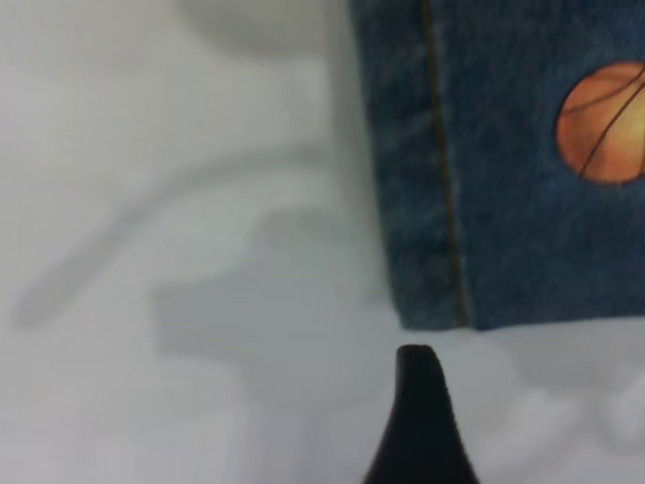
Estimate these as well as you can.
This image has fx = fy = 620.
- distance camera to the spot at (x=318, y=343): 17.6 cm
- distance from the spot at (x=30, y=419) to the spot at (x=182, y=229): 7.3 cm
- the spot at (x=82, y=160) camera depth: 15.9 cm
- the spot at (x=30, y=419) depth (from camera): 17.9 cm
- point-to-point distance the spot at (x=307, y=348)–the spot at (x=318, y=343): 0.4 cm
